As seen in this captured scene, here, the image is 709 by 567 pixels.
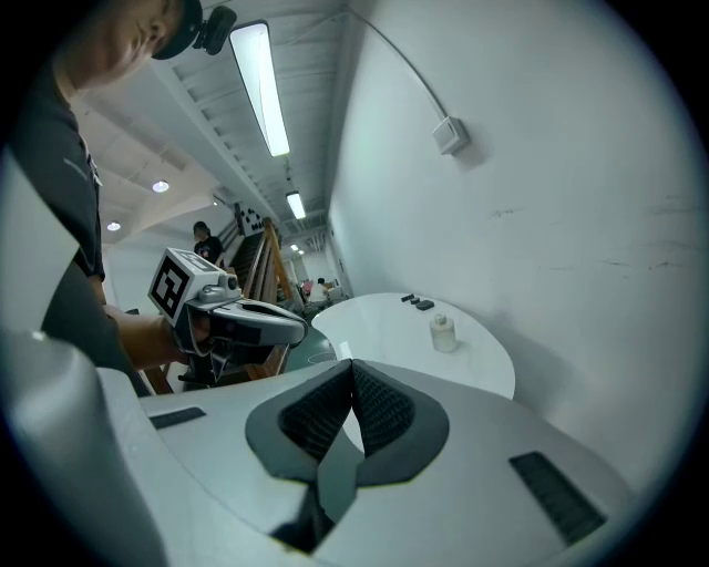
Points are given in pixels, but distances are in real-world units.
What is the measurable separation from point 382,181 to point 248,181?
1.986 metres

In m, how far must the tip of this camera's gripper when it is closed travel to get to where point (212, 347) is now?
0.166

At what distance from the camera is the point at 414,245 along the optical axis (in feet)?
2.761

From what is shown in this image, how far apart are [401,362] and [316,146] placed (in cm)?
244.0

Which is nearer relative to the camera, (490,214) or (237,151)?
(490,214)

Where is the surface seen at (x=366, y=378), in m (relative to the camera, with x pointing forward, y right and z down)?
(0.092, 0.006, 0.058)

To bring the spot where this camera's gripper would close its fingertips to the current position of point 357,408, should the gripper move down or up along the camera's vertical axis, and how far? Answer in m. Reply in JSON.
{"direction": "down", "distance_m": 0.029}

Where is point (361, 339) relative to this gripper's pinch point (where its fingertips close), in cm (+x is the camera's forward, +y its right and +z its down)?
(53.4, 3.2, 17.4)

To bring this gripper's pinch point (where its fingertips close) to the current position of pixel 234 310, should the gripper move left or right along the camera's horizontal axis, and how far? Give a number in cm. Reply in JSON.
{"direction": "left", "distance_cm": 12.4}

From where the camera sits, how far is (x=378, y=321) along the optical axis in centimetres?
76.4

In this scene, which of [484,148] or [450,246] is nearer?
[484,148]

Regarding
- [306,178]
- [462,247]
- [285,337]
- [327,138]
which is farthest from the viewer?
[306,178]

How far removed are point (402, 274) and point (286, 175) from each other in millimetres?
2345

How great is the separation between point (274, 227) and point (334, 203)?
1639mm

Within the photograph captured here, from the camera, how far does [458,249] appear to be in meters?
0.561

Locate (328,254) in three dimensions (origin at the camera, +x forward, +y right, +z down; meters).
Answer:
(4.187, -0.683, -0.712)

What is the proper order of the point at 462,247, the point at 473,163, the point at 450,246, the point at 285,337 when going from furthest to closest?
the point at 450,246 > the point at 462,247 > the point at 473,163 > the point at 285,337

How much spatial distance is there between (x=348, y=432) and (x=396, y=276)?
3.409 ft

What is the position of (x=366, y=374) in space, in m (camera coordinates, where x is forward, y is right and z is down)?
(0.093, 0.006, 0.056)

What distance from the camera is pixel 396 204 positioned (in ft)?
2.890

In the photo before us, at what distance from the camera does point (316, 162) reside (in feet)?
6.881

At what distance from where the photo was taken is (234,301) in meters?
0.188

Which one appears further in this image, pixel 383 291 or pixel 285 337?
pixel 383 291

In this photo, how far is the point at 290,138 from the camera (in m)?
1.487

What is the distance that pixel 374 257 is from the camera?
153.9 cm

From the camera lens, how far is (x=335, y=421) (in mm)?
83

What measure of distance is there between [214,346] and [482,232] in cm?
66.4
